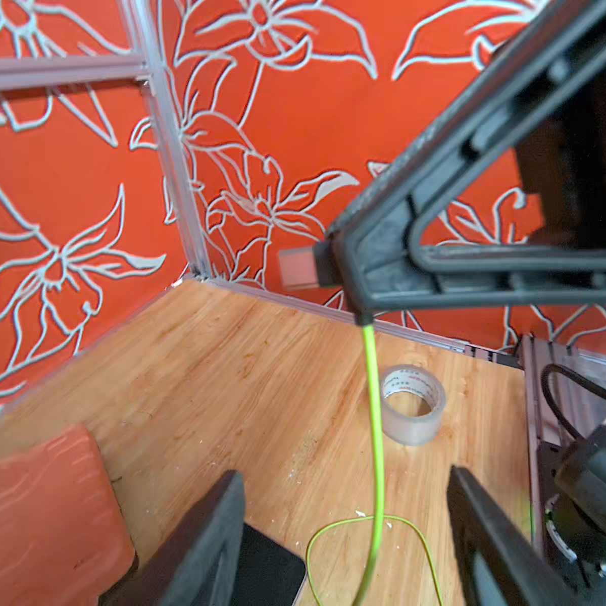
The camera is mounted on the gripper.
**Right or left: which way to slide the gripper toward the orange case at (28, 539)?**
left

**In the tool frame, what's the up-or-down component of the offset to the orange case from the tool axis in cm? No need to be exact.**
25 down

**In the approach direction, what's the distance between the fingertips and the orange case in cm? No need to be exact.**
12

